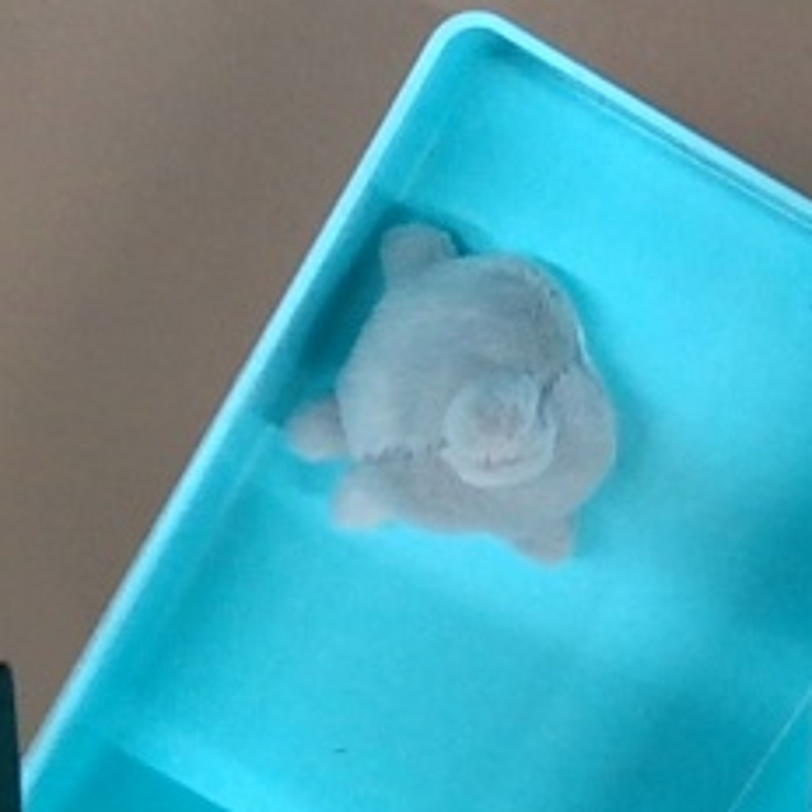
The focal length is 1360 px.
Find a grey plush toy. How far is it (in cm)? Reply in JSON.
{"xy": [470, 421], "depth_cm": 39.6}
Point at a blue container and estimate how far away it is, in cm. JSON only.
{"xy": [393, 796], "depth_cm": 51.0}
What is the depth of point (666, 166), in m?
0.47
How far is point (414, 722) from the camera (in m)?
0.51
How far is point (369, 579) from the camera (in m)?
0.50
